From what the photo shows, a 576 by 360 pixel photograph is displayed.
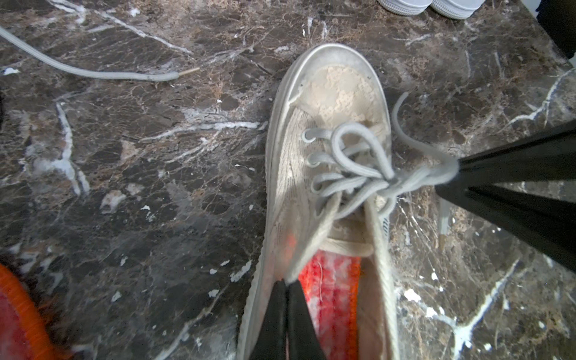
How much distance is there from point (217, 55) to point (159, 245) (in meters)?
0.16

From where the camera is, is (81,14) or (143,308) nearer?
(143,308)

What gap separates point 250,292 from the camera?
0.463 feet

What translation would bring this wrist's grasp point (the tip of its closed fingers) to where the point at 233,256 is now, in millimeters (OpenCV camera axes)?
(-36, 6, 54)

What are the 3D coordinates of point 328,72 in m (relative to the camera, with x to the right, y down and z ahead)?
(0.033, -0.070, 0.147)

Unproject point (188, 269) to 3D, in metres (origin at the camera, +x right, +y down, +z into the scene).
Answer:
(-0.066, 0.062, 0.141)

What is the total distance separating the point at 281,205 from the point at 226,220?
0.06 meters

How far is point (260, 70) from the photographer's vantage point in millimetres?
195

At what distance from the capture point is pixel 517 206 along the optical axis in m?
0.10

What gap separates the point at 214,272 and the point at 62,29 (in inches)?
8.76

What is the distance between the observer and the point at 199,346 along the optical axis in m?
0.13

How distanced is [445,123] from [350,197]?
202 mm

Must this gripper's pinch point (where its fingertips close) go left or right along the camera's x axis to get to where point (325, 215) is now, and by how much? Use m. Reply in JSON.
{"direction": "right", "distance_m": 0.021}

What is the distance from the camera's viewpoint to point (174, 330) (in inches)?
5.15

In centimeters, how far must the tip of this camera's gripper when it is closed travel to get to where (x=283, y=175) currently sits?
5.6

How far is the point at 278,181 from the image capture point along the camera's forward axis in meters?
0.12

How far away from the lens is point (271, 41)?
0.21 m

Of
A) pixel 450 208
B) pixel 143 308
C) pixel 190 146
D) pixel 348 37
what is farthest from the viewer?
pixel 348 37

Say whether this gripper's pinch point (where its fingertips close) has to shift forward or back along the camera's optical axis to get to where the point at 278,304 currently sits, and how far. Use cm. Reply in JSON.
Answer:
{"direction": "back", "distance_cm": 1.9}

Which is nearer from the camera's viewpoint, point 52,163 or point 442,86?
point 52,163

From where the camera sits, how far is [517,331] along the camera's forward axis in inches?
7.04

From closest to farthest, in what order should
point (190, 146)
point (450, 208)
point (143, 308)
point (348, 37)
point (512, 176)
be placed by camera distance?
1. point (512, 176)
2. point (143, 308)
3. point (190, 146)
4. point (450, 208)
5. point (348, 37)

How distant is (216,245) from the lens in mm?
148

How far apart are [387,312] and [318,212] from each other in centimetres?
5.0

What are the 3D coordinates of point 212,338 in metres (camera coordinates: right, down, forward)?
(-0.046, 0.102, 0.134)

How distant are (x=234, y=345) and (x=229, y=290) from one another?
31 millimetres

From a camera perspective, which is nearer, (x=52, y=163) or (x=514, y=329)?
(x=52, y=163)
